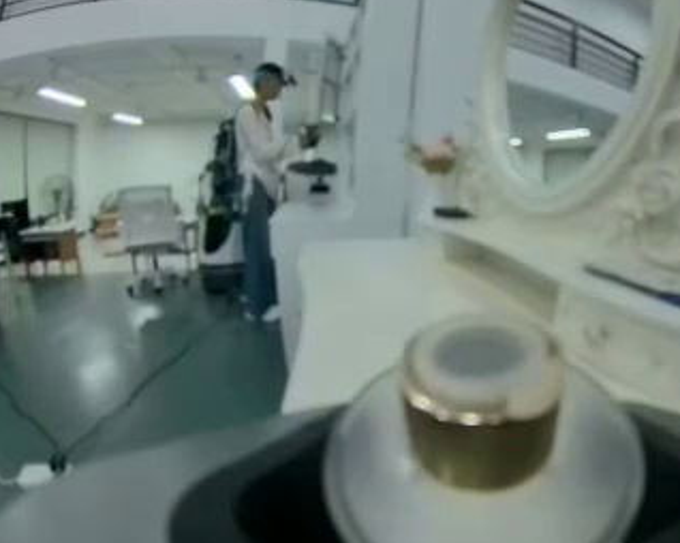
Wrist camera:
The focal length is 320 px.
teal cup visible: No
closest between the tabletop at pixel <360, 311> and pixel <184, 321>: tabletop at pixel <360, 311>
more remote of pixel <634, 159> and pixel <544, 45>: pixel <544, 45>
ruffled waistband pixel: Ruffled waistband not visible
